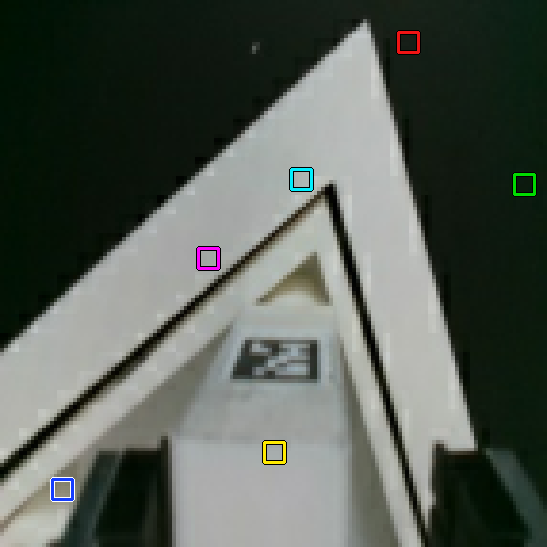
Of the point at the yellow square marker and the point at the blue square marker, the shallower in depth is the point at the yellow square marker.
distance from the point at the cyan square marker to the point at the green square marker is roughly 8.1cm
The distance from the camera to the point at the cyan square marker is 11.5cm.
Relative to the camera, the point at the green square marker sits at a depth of 13.5cm.
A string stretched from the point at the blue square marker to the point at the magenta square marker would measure 8.0cm.
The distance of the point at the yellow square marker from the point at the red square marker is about 10.6cm.
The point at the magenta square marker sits 12.1cm from the camera.
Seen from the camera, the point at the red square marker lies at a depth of 13.5cm.
